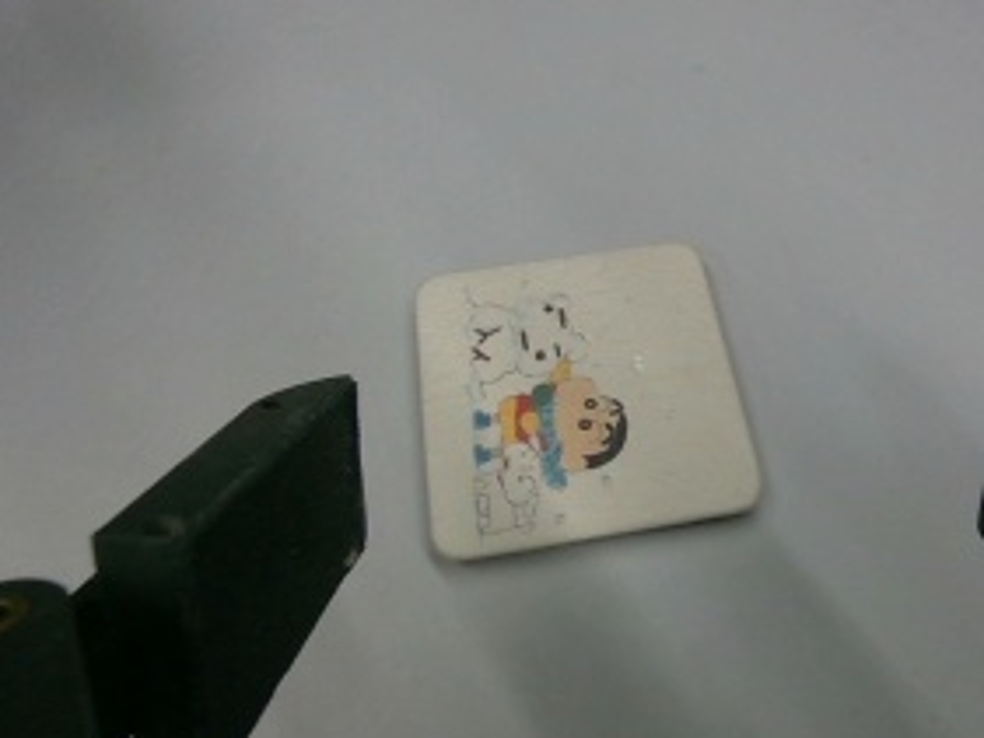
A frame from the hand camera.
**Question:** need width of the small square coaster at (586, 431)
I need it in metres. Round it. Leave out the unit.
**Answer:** 0.06

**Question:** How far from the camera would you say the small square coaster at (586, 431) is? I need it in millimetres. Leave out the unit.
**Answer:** 135

